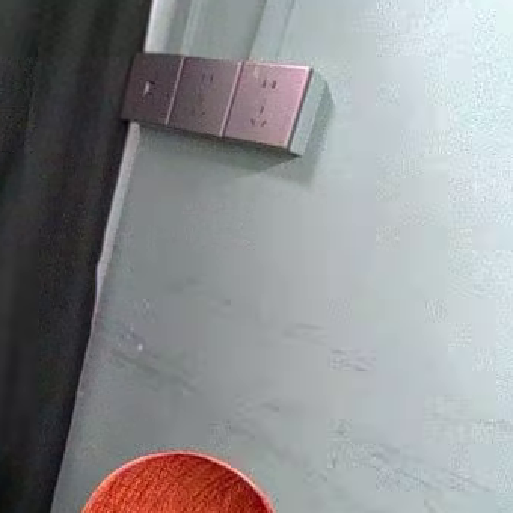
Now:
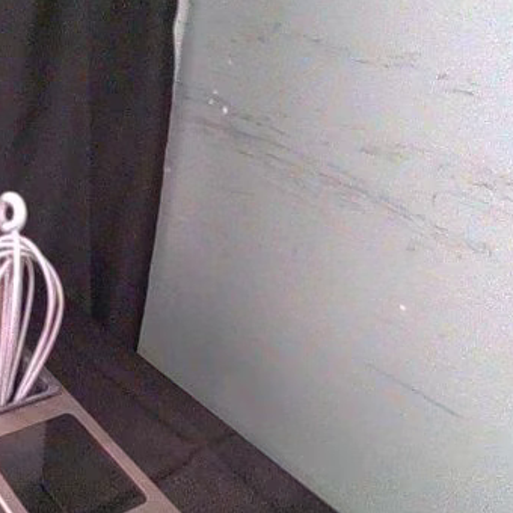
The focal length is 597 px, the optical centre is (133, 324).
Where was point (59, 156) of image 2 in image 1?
out of view
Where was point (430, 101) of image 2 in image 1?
[329, 372]
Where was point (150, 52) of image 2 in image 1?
[72, 286]
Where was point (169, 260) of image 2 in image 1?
[76, 484]
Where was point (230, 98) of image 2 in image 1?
[145, 337]
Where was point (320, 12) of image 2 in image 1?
[230, 277]
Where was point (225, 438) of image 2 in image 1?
out of view
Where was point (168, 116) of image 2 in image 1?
[85, 345]
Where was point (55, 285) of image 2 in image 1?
out of view
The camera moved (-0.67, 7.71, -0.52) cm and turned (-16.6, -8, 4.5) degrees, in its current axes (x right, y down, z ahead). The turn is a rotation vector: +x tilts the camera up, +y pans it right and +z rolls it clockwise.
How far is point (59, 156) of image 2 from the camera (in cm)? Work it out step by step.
Match in image 1: out of view, so can't triangulate
Depth by eye: about 87.3 cm
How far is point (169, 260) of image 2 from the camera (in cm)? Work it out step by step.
Match in image 1: (76, 484)
Lens distortion: small
With the camera's turn undone = (76, 484) rotated by (16.6, 8, -4.5) degrees = (166, 308)
Parallax in y = 308 - 260 = 48 px
Pixels from centre = 308 - 324 = -16 px
Depth = (focal length * move down - pixels from centre * move ahead) / parallax = (597 * 7.71 - (-16) * (-0.52)) / 48 = (4602.87 - 8.32) / 48 = 4594.55 / 48 = 95.7 cm
